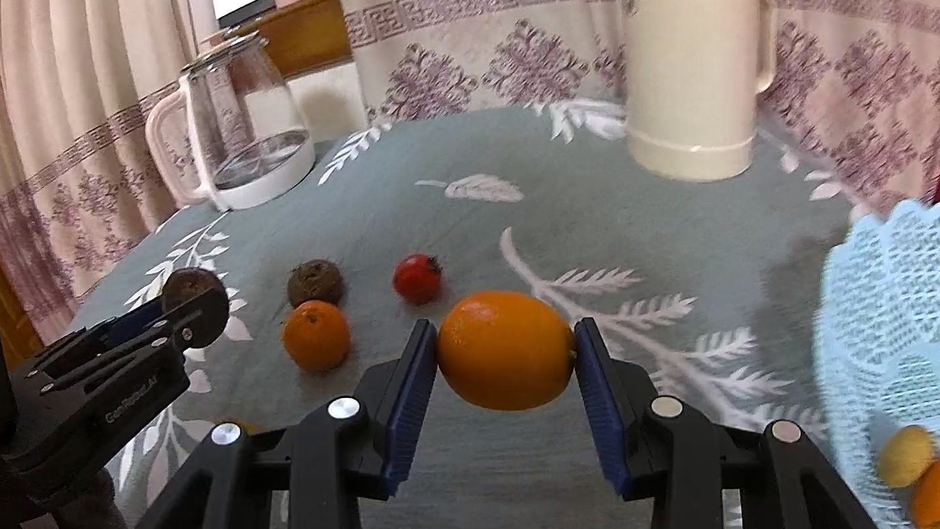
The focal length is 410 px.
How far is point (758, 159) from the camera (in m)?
0.324
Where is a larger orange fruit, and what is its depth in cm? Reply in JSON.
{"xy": [503, 342], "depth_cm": 10.6}
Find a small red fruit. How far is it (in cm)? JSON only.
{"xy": [417, 276], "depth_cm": 23.5}
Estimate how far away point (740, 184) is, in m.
0.295
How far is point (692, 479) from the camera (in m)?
0.054
